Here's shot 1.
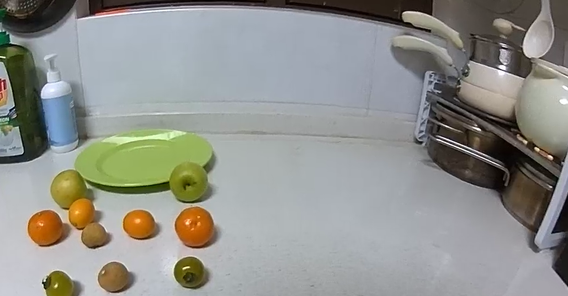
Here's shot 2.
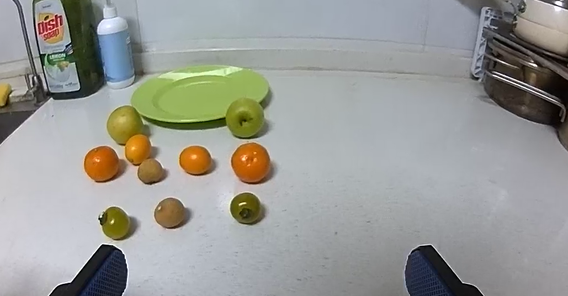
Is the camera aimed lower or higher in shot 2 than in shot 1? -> Lower.
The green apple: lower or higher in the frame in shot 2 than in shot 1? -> Higher.
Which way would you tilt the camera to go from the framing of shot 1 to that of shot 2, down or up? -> Down.
